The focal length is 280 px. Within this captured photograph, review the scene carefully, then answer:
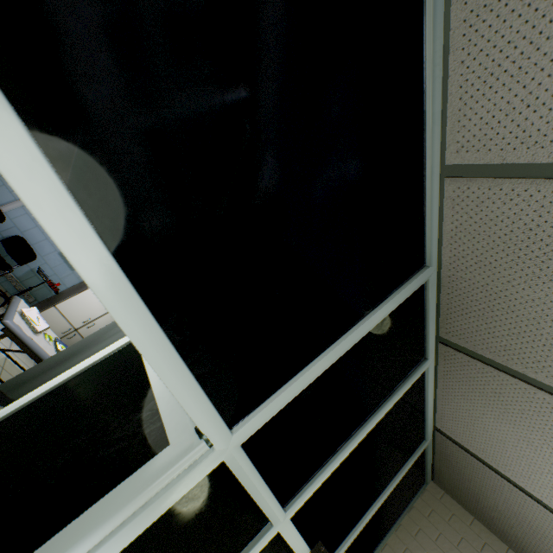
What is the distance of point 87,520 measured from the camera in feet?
2.49

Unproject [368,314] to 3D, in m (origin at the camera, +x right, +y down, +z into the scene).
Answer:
(0.41, 0.17, 1.23)

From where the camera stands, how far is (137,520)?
0.82m

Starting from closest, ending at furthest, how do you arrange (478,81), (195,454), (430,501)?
(195,454) < (478,81) < (430,501)

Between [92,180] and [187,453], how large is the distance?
31.0 inches

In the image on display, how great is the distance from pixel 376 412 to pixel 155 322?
55.3 inches

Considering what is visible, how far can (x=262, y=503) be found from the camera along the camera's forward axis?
1.16 meters

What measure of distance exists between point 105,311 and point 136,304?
568 centimetres

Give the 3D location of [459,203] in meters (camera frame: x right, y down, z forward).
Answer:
(0.78, -0.31, 1.18)

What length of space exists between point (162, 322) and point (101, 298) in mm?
163

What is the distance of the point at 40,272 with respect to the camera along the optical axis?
4.87m

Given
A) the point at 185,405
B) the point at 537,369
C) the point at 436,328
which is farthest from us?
the point at 436,328

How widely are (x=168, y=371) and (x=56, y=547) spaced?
54 cm

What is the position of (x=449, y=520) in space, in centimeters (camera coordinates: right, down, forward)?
(153, 216, 245)

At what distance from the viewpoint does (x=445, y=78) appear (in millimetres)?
1006

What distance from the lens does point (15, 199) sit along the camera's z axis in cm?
465

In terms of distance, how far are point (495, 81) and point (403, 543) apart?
3343mm

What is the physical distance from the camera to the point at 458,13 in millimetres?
883

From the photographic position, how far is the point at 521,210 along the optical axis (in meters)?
1.02

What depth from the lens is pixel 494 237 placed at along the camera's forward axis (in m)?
1.13

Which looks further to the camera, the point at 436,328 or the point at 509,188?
the point at 436,328

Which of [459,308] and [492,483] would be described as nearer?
[459,308]

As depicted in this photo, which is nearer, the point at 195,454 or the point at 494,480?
the point at 195,454
